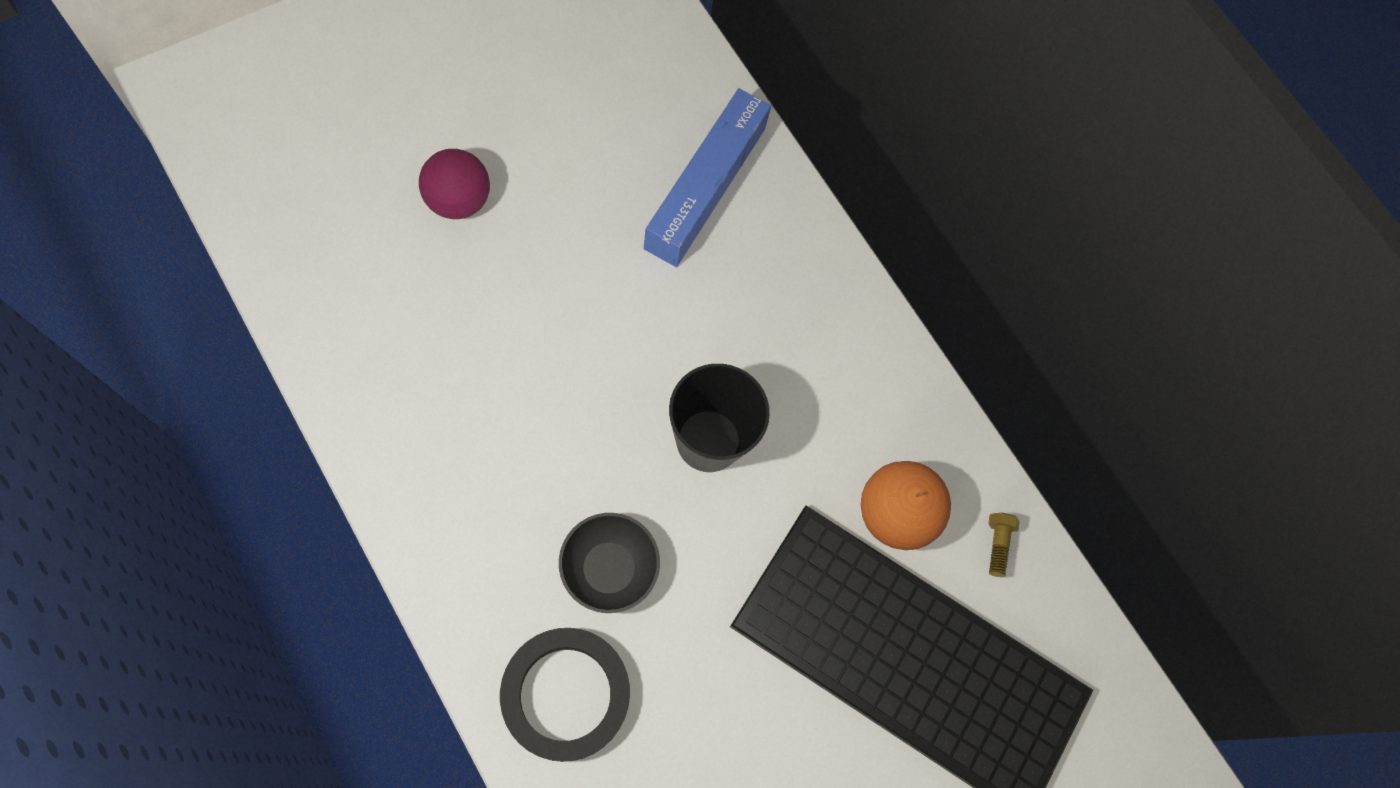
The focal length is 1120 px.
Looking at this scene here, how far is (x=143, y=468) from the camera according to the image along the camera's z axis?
5.247 feet

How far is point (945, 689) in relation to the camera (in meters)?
0.976

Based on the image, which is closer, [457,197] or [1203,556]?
[457,197]

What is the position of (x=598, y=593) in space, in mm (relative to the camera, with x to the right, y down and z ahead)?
(-89, 176, 986)

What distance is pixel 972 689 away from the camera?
978 mm

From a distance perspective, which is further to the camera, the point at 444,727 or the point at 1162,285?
the point at 444,727

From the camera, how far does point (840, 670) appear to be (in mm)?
973

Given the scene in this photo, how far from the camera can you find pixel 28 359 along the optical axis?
1.334 meters

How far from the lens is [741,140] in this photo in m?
1.100

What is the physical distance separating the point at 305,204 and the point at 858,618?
2.143 feet

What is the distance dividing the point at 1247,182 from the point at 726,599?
55.9cm

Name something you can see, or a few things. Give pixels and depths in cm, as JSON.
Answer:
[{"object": "box", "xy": [706, 178], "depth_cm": 108.3}, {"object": "ball", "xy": [454, 183], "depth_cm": 103.7}]

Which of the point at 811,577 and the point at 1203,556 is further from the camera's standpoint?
the point at 1203,556

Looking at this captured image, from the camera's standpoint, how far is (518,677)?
0.939 meters

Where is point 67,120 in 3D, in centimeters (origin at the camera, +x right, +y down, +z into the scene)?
(-118.1, -51.1, 209.4)

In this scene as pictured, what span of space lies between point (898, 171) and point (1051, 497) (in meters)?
0.467

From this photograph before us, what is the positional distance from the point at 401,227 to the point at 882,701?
629 millimetres

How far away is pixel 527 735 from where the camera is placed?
3.036ft
